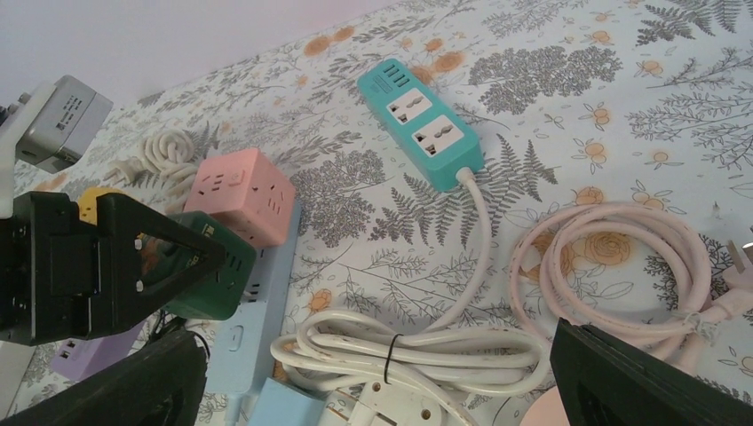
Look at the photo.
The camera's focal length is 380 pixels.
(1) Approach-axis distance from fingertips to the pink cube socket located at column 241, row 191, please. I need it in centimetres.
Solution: Looks like 18.8 cm.
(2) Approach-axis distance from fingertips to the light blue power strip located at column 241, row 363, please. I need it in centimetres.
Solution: Looks like 13.0 cm.
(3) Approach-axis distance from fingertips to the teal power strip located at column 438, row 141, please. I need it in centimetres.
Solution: Looks like 23.7 cm.
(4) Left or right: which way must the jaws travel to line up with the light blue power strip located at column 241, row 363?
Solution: That's left.
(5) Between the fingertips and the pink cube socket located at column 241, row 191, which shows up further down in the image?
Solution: The fingertips are further down in the image.
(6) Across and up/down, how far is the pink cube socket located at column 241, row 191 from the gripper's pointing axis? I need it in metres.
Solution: The alignment correction needed for the pink cube socket located at column 241, row 191 in the tool frame is 0.108 m to the left and 0.032 m down.
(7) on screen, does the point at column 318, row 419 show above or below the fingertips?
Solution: In the picture, the point at column 318, row 419 is below the fingertips.
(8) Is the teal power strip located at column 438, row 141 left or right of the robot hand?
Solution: From what I can see, right.
